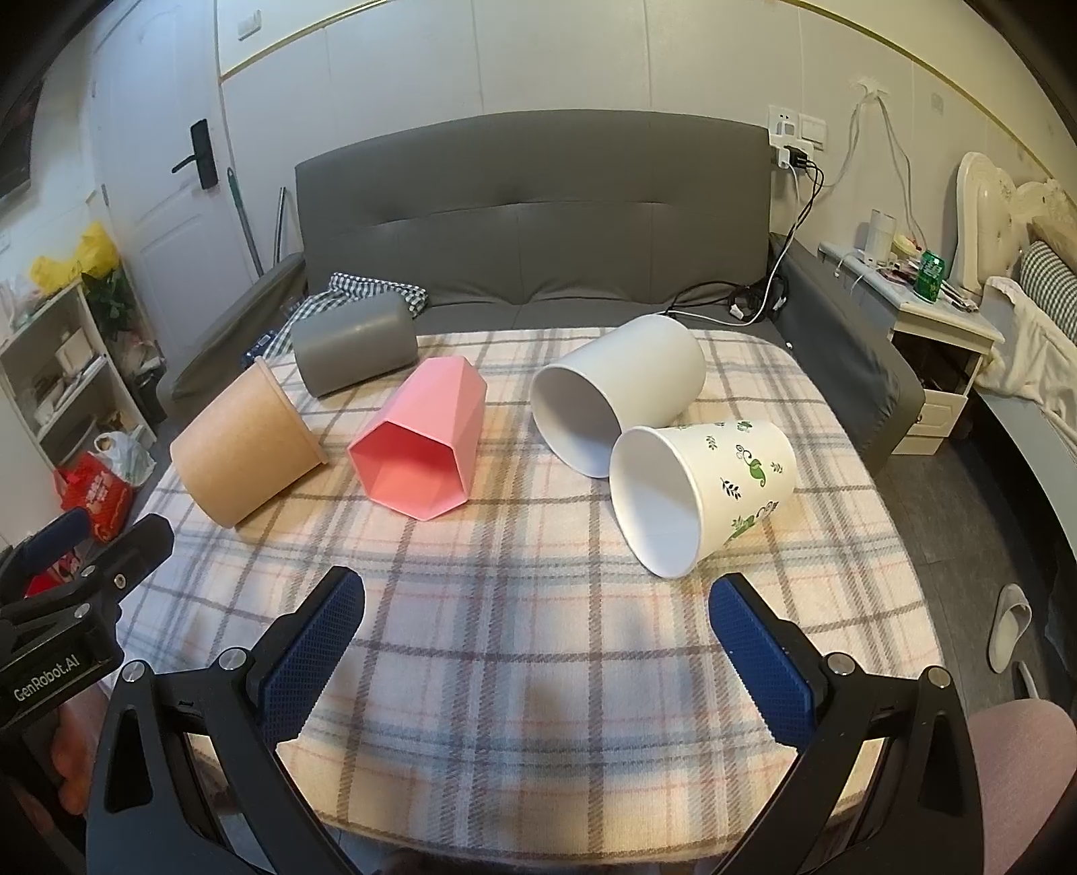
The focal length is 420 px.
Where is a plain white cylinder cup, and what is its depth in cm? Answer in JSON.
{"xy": [641, 375], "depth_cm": 21.3}
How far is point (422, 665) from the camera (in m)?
0.167
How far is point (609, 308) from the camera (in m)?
0.846
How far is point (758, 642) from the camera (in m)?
0.076
